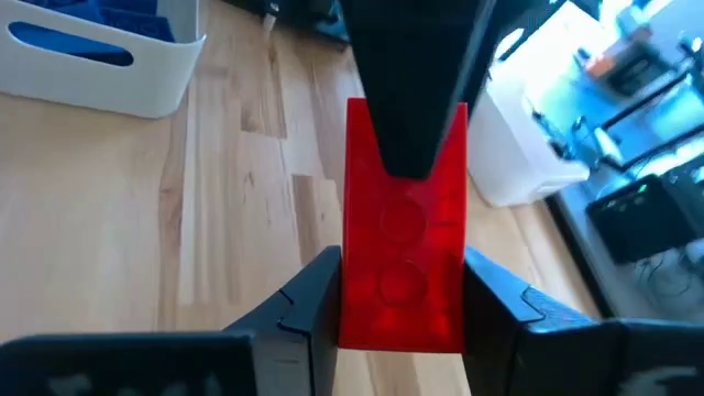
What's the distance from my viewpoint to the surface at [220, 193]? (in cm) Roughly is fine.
Around 27 centimetres

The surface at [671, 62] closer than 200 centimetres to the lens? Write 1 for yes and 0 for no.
0

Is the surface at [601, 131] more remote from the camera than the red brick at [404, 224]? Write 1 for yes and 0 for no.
1

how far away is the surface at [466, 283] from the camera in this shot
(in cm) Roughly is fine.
Around 8 centimetres

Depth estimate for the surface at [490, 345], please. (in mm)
Around 70 millimetres

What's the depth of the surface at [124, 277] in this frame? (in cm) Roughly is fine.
Around 21 centimetres

